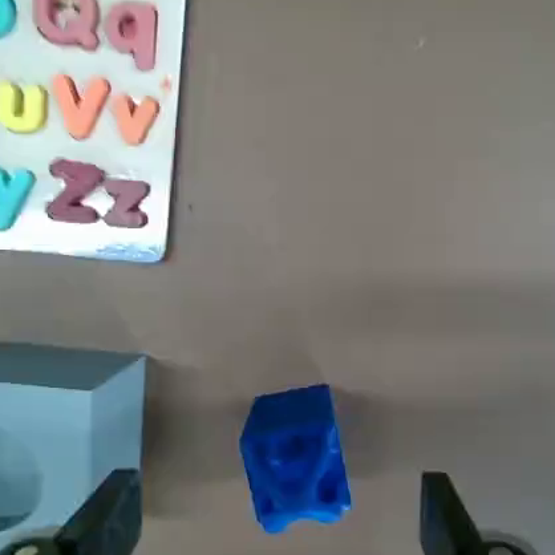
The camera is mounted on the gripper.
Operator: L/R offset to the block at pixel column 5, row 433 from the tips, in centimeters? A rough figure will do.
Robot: left by 13
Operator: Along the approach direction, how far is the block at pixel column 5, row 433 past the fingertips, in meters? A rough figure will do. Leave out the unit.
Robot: 0.07
